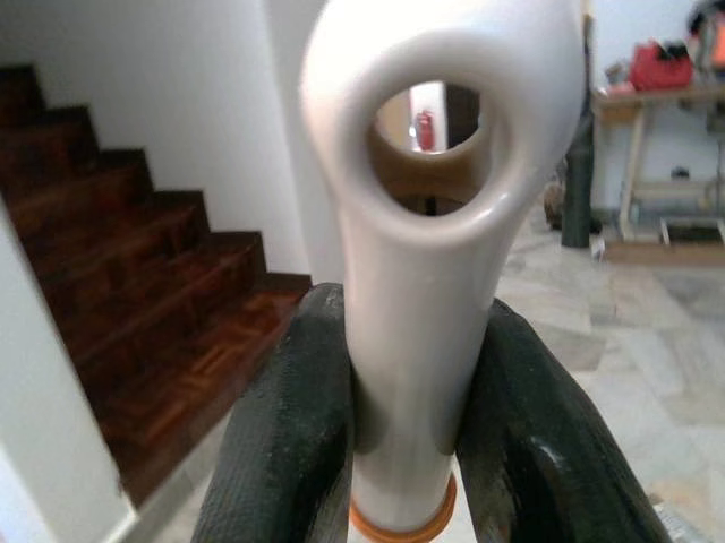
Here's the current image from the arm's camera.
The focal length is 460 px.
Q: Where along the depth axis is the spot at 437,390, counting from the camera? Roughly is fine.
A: around 7 centimeters
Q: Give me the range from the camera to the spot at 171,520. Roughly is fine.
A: around 99 centimeters
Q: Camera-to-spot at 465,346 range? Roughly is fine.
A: around 6 centimeters
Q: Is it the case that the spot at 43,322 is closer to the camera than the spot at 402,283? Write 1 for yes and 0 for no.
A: 0
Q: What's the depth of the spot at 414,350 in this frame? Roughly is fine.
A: around 6 centimeters
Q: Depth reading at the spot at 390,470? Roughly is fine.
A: around 8 centimeters
